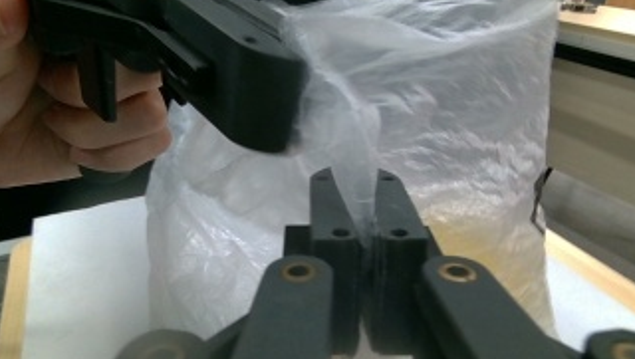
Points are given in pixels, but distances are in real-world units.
The straight-line distance between the spot at 120,213 and the spot at 0,181 is 33.6 centimetres.
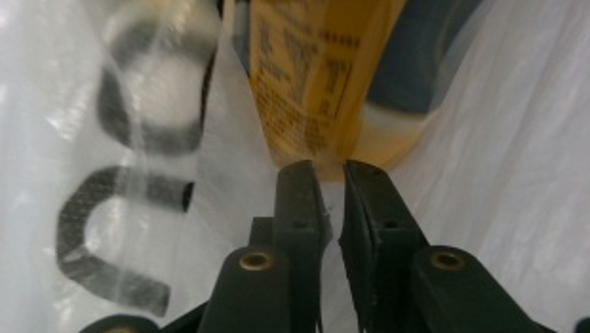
The straight-line distance between the spot at 444,303 and the spot at 452,280 is 0.6 centimetres.
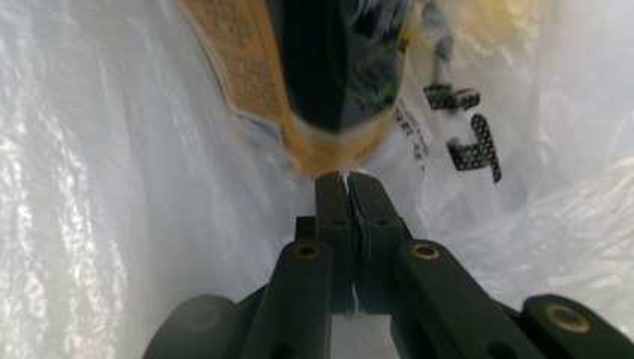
The straight-line distance between the spot at 515,196 and the bag at 112,186 is 15.0 centimetres.
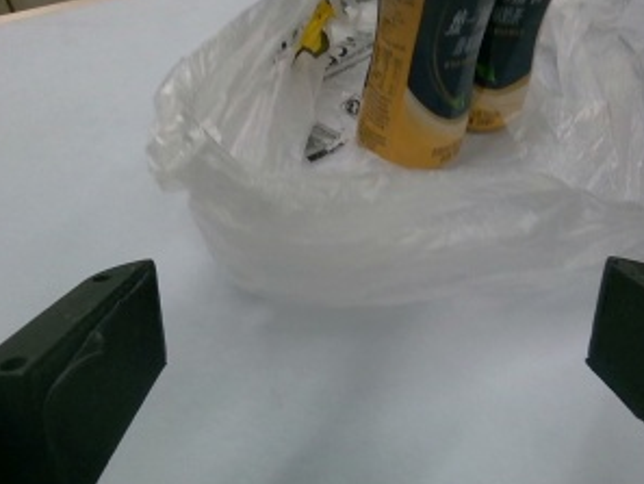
The straight-line distance between the spot at 204,452 and the bottles at 419,74 is 18.2 centimetres.
